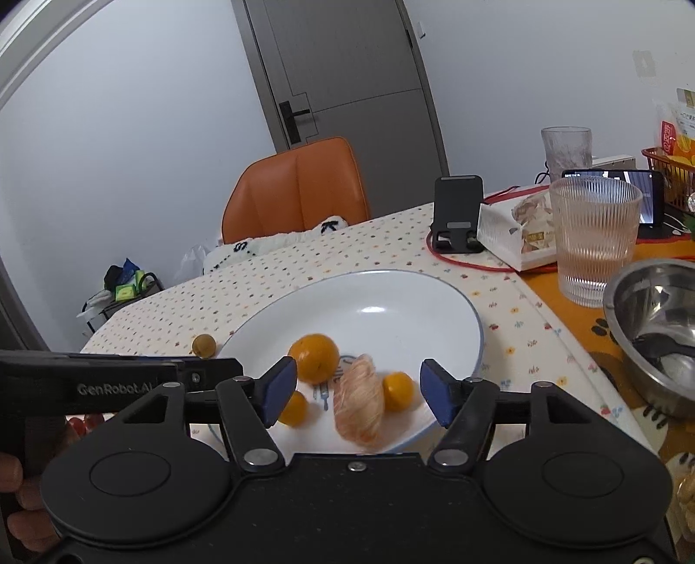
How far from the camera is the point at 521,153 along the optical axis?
95.9 centimetres

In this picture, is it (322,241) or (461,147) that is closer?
(322,241)

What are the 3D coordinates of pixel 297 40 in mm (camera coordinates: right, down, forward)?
(-315, -1291, 1321)

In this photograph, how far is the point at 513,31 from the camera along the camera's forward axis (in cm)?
67.3

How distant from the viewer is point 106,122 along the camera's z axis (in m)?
1.322

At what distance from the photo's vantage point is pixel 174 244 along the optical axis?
5.689 feet

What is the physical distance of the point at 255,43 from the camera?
1289mm

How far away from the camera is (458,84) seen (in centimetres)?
118.8

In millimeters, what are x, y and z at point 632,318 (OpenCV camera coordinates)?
(198, 22, 171)

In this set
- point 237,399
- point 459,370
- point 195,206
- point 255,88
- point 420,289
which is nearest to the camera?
point 237,399

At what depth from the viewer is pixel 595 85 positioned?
49.4cm

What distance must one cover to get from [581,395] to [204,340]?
34.5 centimetres

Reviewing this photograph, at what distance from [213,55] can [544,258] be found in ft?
6.089

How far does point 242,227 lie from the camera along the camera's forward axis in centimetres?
89.6

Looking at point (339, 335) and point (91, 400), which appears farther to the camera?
point (339, 335)

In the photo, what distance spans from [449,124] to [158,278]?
1.942 m

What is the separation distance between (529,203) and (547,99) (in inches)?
28.52
